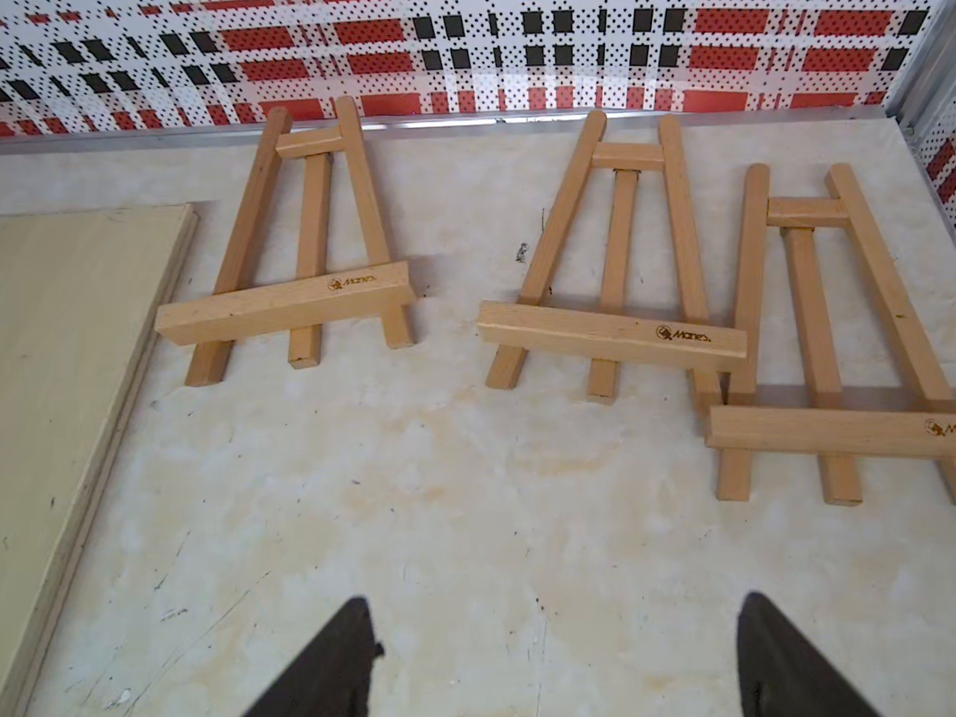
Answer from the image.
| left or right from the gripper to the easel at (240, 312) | left |
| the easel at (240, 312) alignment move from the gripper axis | left by 23.7 cm; down by 7.0 cm |
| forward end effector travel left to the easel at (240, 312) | 29.3 cm |
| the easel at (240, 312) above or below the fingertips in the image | above |
